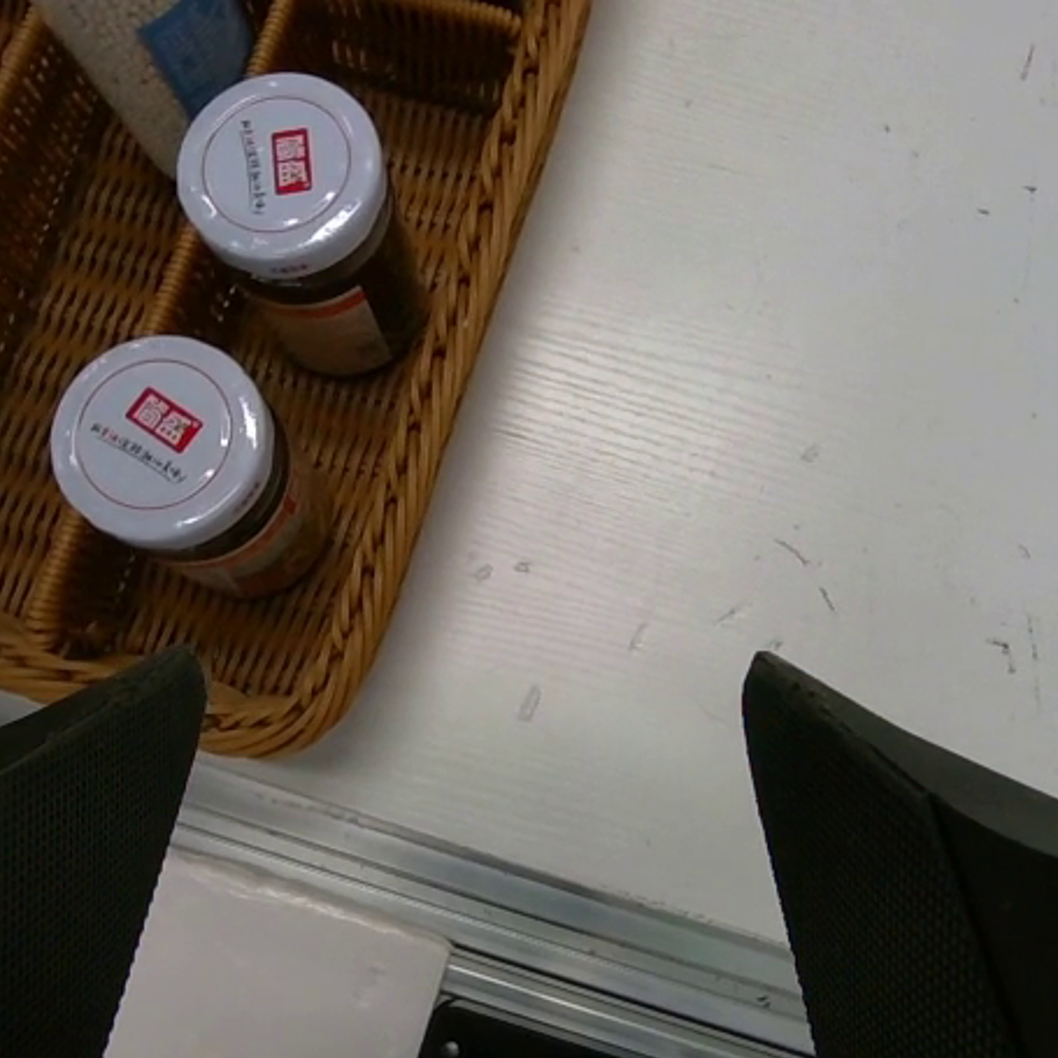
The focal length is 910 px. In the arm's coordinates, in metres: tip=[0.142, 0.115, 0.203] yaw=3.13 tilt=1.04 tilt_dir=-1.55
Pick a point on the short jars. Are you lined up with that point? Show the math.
Short jars: pixel (163, 442)
Spot straight below the gripper: (515, 694)
Offset right in the picture ≈ -0.095 m
Offset up in the picture ≈ 0.066 m
Picture right, in the arm's axes = (cos(yaw), sin(yaw)) = (cos(3.13), sin(3.13)) = (-1.000, 0.012)
Picture up, in the arm's axes = (-sin(yaw), cos(yaw)) = (-0.012, -1.000)
Move = offset right × picture right + offset up × picture up = -0.095 × (-1.000, 0.012) + 0.066 × (-0.012, -1.000) = (0.094, -0.067) m
Goal = tip + move = (0.142, 0.115) + (0.094, -0.067) = (0.236, 0.048) m
Distance to move = √(0.094² + (-0.067)²) = 0.115 m
Lined up (within 0.02 m)? 0.115 ≥ 0.02, so no
